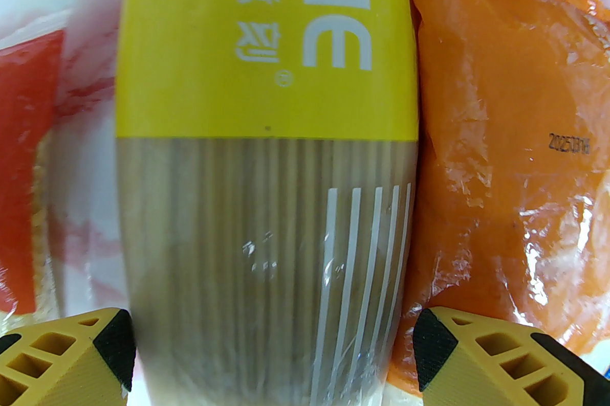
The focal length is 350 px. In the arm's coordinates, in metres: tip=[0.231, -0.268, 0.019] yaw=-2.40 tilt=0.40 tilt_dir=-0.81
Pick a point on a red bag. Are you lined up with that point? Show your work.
Red bag: at (0, 180)
Spot straight below the gripper: (255, 321)
Gap right in the image ≈ -0.073 m
Gap up in the image ≈ 0.041 m
Image right, in the arm's axes = (cos(yaw), sin(yaw)) = (cos(-2.40), sin(-2.40)) = (-0.737, -0.675)
Image up, in the arm's axes = (-sin(yaw), cos(yaw)) = (0.675, -0.737)
Move = gap right × image right + gap up × image up = -0.073 × (-0.737, -0.675) + 0.041 × (0.675, -0.737) = (0.081, 0.019) m
Target = tip + move = (0.231, -0.268) + (0.081, 0.019) = (0.312, -0.249) m
Length of the move = √(0.081² + 0.019²) = 0.083 m
Lined up (within 0.02 m)? 0.083 ≥ 0.02, so no
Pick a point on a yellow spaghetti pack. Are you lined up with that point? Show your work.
Yellow spaghetti pack: at (267, 128)
Spot straight below the gripper: (255, 321)
Gap right in the image ≈ 0.003 m
Gap up in the image ≈ 0.054 m
Image right, in the arm's axes = (cos(yaw), sin(yaw)) = (cos(-2.40), sin(-2.40)) = (-0.737, -0.675)
Image up, in the arm's axes = (-sin(yaw), cos(yaw)) = (0.675, -0.737)
Move = gap right × image right + gap up × image up = 0.003 × (-0.737, -0.675) + 0.054 × (0.675, -0.737) = (0.034, -0.042) m
Target = tip + move = (0.231, -0.268) + (0.034, -0.042) = (0.265, -0.310) m
Length of the move = √(0.034² + (-0.042)²) = 0.054 m
Lined up (within 0.02 m)? 0.054 ≥ 0.02, so no
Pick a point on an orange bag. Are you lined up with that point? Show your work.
Orange bag: at (507, 154)
Spot straight below the gripper: (255, 321)
Gap right in the image ≈ 0.057 m
Gap up in the image ≈ 0.049 m
Image right, in the arm's axes = (cos(yaw), sin(yaw)) = (cos(-2.40), sin(-2.40)) = (-0.737, -0.675)
Image up, in the arm's axes = (-sin(yaw), cos(yaw)) = (0.675, -0.737)
Move = gap right × image right + gap up × image up = 0.057 × (-0.737, -0.675) + 0.049 × (0.675, -0.737) = (-0.009, -0.075) m
Target = tip + move = (0.231, -0.268) + (-0.009, -0.075) = (0.222, -0.343) m
Length of the move = √((-0.009)² + (-0.075)²) = 0.076 m
Lined up (within 0.02 m)? 0.076 ≥ 0.02, so no
